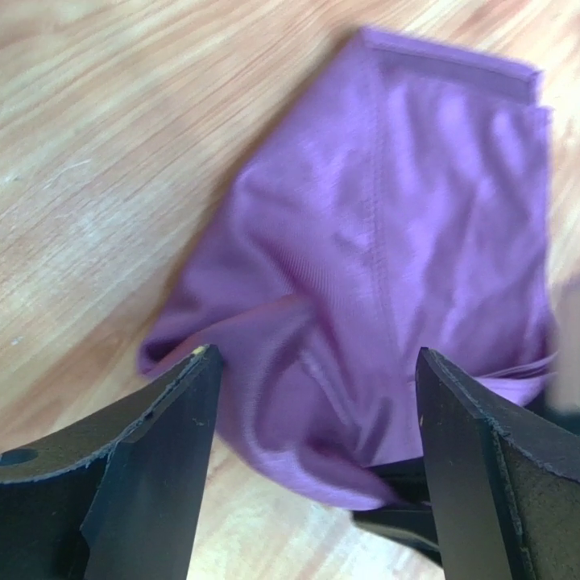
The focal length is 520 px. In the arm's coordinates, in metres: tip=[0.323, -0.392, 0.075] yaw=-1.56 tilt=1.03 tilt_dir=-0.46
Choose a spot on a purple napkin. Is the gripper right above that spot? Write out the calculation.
Purple napkin: at (368, 258)
Spot straight below the gripper: (233, 346)
Error right in the picture ≈ 0.074 m
Error up in the picture ≈ 0.035 m
Picture right, in the arm's axes = (cos(yaw), sin(yaw)) = (cos(-1.56), sin(-1.56)) = (0.011, -1.000)
Picture up, in the arm's axes = (-sin(yaw), cos(yaw)) = (1.000, 0.011)
Move = error right * picture right + error up * picture up = 0.074 * (0.011, -1.000) + 0.035 * (1.000, 0.011) = (0.036, -0.074) m
Target = tip + move = (0.323, -0.392) + (0.036, -0.074) = (0.359, -0.466) m
Distance to move = sqrt(0.036^2 + (-0.074)^2) = 0.082 m
Lined up (within 0.02 m)? 0.082 >= 0.02, so no
